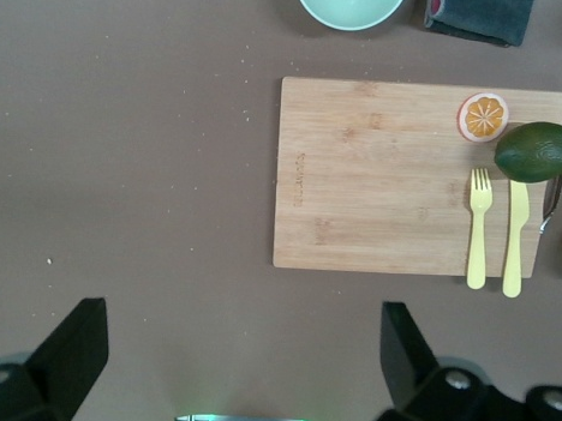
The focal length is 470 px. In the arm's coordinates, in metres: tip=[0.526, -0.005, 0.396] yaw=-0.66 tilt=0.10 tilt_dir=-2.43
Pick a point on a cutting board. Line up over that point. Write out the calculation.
Cutting board: pixel (376, 158)
Where the gripper would land: (273, 120)
Gap right in the image: about 0.121 m
Gap up in the image: about -0.044 m
Image right, in the arm's axes = (cos(yaw), sin(yaw)) = (cos(-0.66), sin(-0.66)) = (0.790, -0.613)
Image up, in the arm's axes = (-sin(yaw), cos(yaw)) = (0.613, 0.790)
Move = gap right * image right + gap up * image up = 0.121 * (0.790, -0.613) + (-0.044) * (0.613, 0.790) = (0.069, -0.109) m
Target = tip + move = (0.526, -0.005) + (0.069, -0.109) = (0.595, -0.114) m
Length of the move = sqrt(0.069^2 + (-0.109)^2) = 0.129 m
Lined up before moving (within 0.02 m)? 0.129 >= 0.02, so no
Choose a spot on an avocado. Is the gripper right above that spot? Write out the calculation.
Avocado: pixel (538, 150)
Where the gripper would land: (273, 120)
Gap right in the image: about 0.279 m
Gap up in the image: about -0.023 m
Image right, in the arm's axes = (cos(yaw), sin(yaw)) = (cos(-0.66), sin(-0.66)) = (0.790, -0.613)
Image up, in the arm's axes = (-sin(yaw), cos(yaw)) = (0.613, 0.790)
Move = gap right * image right + gap up * image up = 0.279 * (0.790, -0.613) + (-0.023) * (0.613, 0.790) = (0.206, -0.189) m
Target = tip + move = (0.526, -0.005) + (0.206, -0.189) = (0.732, -0.194) m
Length of the move = sqrt(0.206^2 + (-0.189)^2) = 0.280 m
Lined up (within 0.02 m)? 0.280 >= 0.02, so no
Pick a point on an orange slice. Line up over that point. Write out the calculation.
Orange slice: pixel (483, 116)
Where the gripper would land: (273, 120)
Gap right in the image: about 0.239 m
Gap up in the image: about 0.005 m
Image right, in the arm's axes = (cos(yaw), sin(yaw)) = (cos(-0.66), sin(-0.66)) = (0.790, -0.613)
Image up, in the arm's axes = (-sin(yaw), cos(yaw)) = (0.613, 0.790)
Move = gap right * image right + gap up * image up = 0.239 * (0.790, -0.613) + 0.005 * (0.613, 0.790) = (0.192, -0.143) m
Target = tip + move = (0.526, -0.005) + (0.192, -0.143) = (0.718, -0.148) m
Length of the move = sqrt(0.192^2 + (-0.143)^2) = 0.239 m
Lined up before moving (within 0.02 m)? 0.239 >= 0.02, so no
